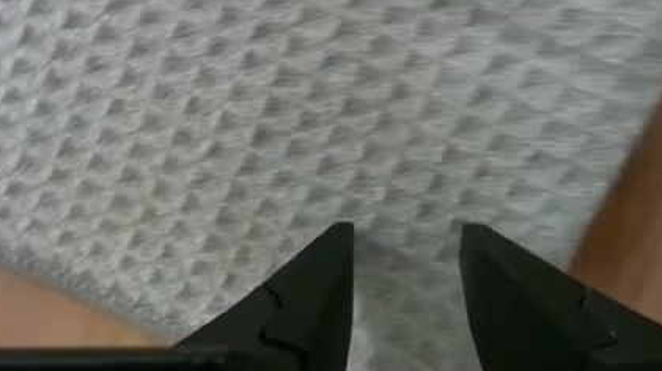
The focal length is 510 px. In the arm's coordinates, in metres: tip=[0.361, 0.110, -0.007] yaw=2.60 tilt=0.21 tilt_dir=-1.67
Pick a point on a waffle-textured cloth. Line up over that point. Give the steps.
Waffle-textured cloth: at (206, 62)
Spot straight below the gripper: (417, 248)
Error right in the picture ≈ -0.040 m
Error up in the picture ≈ 0.040 m
Picture right, in the arm's axes = (cos(yaw), sin(yaw)) = (cos(2.60), sin(2.60)) = (-0.857, 0.516)
Picture up, in the arm's axes = (-sin(yaw), cos(yaw)) = (-0.516, -0.857)
Move = error right × picture right + error up × picture up = -0.040 × (-0.857, 0.516) + 0.040 × (-0.516, -0.857) = (0.014, -0.055) m
Target = tip + move = (0.361, 0.110) + (0.014, -0.055) = (0.375, 0.055) m
Distance to move = √(0.014² + (-0.055)²) = 0.057 m
Lined up before the move (within 0.02 m)? 0.057 ≥ 0.02, so no
